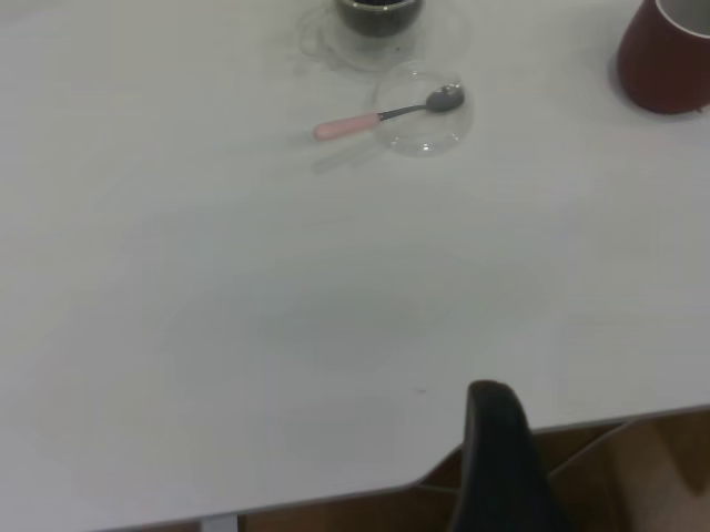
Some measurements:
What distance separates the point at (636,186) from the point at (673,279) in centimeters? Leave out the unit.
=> 8.1
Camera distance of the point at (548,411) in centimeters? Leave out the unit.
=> 46.3
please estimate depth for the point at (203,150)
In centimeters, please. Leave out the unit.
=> 55.9
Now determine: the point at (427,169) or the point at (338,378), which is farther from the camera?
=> point at (427,169)
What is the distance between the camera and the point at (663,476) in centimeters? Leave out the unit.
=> 111.1
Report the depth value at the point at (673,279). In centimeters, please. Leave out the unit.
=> 50.3
